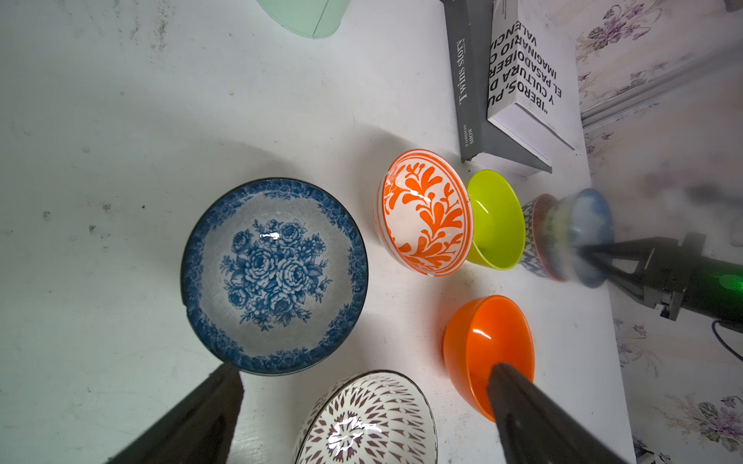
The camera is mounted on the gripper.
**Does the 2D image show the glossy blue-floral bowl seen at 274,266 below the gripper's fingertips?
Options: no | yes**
no

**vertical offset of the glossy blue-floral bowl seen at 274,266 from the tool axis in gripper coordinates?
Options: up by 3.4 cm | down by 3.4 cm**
down by 3.4 cm

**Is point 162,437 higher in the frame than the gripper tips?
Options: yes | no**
no

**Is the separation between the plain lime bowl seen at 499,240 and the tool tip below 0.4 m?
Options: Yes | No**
Yes

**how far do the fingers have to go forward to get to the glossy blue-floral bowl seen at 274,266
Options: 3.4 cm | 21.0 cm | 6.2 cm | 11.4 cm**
11.4 cm

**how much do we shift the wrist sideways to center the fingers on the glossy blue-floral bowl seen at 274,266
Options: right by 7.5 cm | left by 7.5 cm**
left by 7.5 cm

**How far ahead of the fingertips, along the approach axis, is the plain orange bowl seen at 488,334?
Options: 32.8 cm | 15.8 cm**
15.8 cm

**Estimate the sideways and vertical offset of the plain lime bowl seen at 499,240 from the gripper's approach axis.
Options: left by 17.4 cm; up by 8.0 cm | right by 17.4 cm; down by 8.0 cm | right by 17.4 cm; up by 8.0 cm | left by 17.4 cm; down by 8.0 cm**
right by 17.4 cm; down by 8.0 cm

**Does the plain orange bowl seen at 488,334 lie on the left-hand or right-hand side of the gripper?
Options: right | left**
right

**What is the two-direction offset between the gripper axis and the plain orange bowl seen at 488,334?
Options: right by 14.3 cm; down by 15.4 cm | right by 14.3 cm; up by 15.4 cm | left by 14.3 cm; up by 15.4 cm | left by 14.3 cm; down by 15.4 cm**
right by 14.3 cm; down by 15.4 cm

